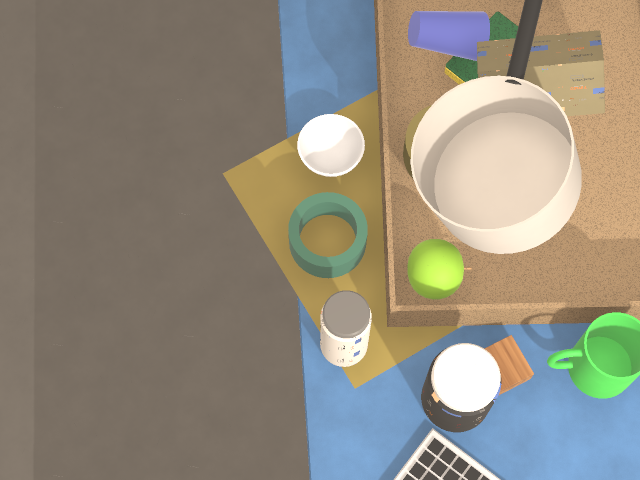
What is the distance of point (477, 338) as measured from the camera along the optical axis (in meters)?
1.68

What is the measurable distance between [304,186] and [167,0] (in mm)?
965

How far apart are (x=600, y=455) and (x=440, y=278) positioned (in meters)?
0.30

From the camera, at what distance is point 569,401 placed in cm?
165.6

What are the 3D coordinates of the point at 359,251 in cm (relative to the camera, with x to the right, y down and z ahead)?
(5.1, 1.5, 167.1)

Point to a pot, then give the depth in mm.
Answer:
(499, 157), 1679 mm

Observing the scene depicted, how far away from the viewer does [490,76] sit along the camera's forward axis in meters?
1.59

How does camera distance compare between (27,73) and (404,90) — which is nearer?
(404,90)

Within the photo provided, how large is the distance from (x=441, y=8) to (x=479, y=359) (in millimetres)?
559

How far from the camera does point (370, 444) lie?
1.64 meters

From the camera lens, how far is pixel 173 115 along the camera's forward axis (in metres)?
2.50

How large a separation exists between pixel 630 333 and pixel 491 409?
7.87 inches

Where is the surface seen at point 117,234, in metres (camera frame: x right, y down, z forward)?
(-0.379, -0.010, 2.416)

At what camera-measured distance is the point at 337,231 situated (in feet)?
5.68

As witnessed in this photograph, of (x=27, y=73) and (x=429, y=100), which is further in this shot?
(x=27, y=73)

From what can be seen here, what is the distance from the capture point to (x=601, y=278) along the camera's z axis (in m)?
1.71

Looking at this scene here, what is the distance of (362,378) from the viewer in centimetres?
166.5

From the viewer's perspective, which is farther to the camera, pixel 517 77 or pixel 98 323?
pixel 98 323

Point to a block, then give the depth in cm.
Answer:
(510, 363), 164.2 cm
